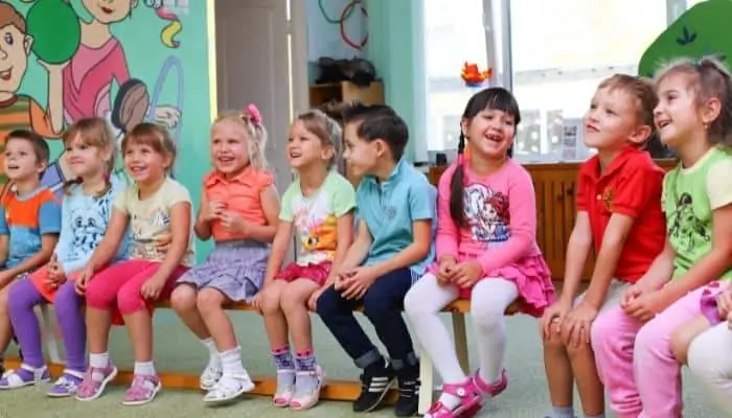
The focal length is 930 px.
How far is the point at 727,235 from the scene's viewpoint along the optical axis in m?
1.65

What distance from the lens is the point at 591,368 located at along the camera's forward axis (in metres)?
1.82

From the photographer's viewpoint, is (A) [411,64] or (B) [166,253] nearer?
(B) [166,253]

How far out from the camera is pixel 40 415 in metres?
2.40

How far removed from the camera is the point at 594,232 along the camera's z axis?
6.40 feet

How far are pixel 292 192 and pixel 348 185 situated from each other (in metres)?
0.17

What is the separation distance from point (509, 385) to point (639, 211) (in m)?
0.86

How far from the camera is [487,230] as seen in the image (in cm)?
221

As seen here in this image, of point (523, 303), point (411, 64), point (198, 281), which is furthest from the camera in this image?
point (411, 64)

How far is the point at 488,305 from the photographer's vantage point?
2.05m

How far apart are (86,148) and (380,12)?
11.2 ft

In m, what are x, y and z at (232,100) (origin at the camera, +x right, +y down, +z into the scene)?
(-0.79, -0.64, 5.55)

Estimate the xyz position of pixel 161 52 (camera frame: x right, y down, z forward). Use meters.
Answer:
(-0.87, -0.66, 3.95)

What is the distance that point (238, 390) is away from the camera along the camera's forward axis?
2416 millimetres

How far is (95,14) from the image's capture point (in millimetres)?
3857

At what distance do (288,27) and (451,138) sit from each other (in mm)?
1239

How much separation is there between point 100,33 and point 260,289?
6.07 ft

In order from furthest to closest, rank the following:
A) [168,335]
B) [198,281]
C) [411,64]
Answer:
[411,64] > [168,335] > [198,281]

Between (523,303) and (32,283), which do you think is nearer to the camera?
(523,303)

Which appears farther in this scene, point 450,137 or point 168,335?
point 450,137

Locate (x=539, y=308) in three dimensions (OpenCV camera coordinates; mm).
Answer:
(391, 225, 2105)

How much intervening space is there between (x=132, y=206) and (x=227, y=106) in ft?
9.32

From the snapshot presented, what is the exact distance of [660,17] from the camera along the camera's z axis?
16.9 feet
